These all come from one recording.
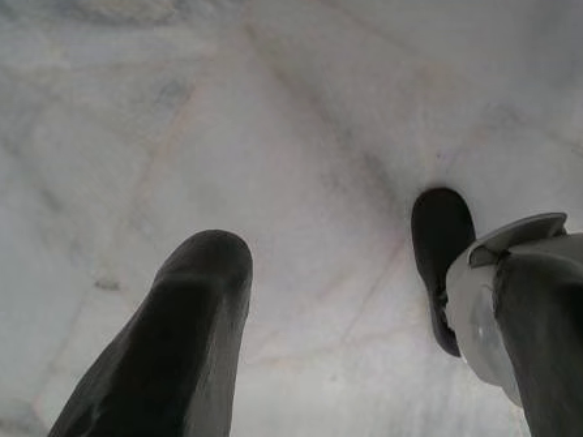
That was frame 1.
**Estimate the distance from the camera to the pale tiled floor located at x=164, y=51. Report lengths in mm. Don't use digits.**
six hundred fifty-one millimetres

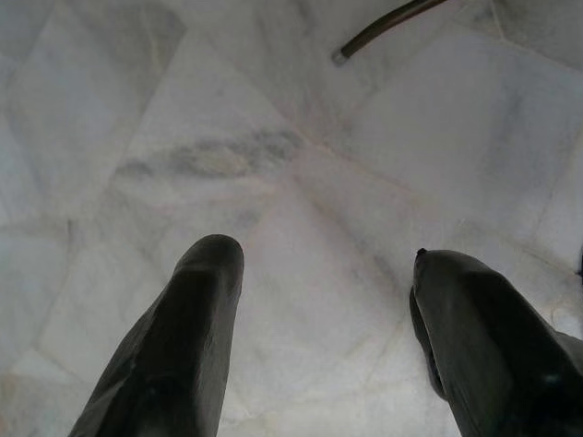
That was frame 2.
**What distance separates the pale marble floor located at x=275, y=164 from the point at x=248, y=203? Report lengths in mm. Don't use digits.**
eighty-nine millimetres

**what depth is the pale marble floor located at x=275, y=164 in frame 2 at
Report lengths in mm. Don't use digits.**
seven hundred seven millimetres

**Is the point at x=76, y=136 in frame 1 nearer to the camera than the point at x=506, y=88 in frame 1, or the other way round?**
the point at x=506, y=88 in frame 1

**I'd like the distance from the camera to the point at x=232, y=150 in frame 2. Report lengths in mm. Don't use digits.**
seven hundred twenty-nine millimetres

